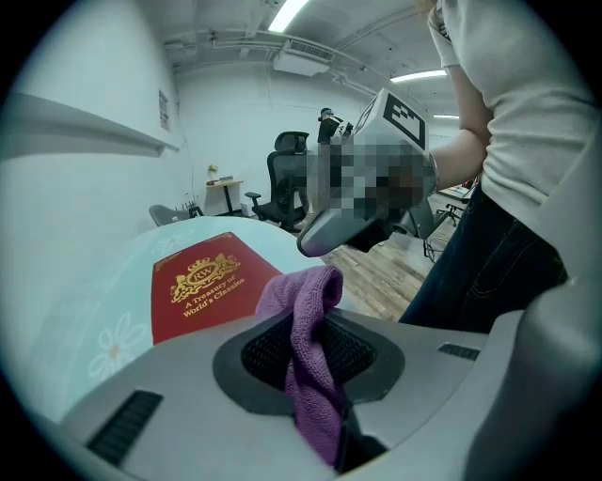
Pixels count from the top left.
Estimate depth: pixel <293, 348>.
80mm.

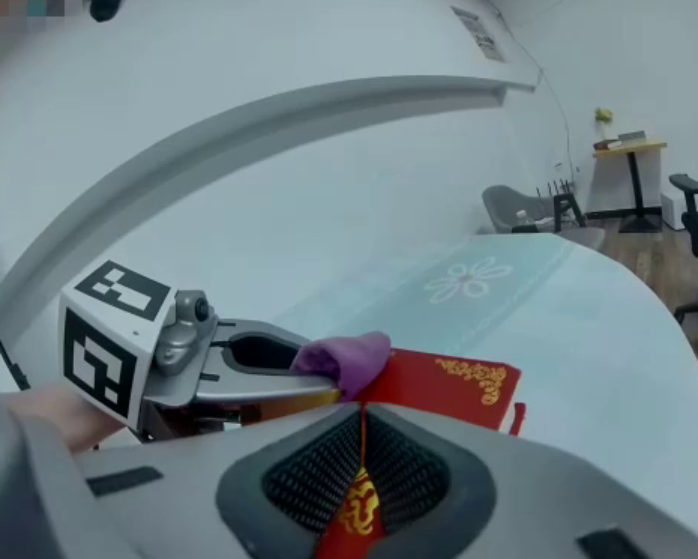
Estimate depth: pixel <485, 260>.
388mm.

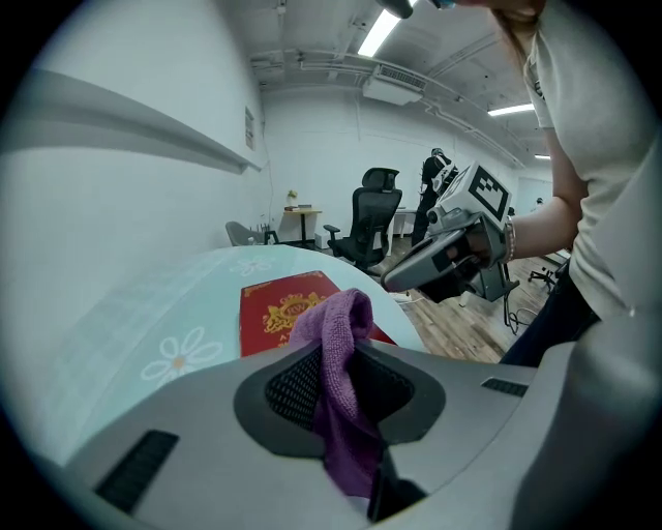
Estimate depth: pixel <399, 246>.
2732mm.

